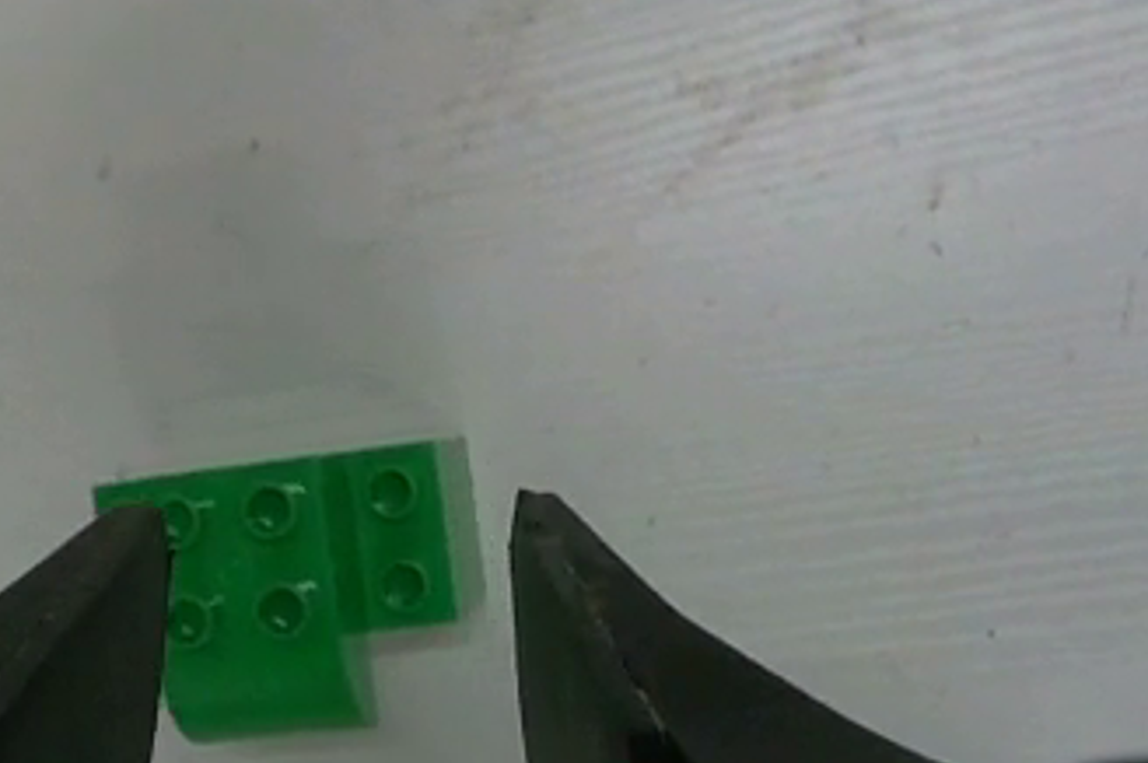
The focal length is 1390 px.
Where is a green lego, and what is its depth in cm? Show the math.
Position in the image: (302, 551)
Opposite edges: (279, 460), (310, 731)
Size in the image = √((310 − 279)² + (731 − 460)²) = 273 px
Physical size ≈ 4.4 cm
Depth = focal length × physical size / size in the image = 1390 × 4.4 / 273 = 22.4 cm
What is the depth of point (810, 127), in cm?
26.6
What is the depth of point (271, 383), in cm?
28.3
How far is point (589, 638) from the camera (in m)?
0.100
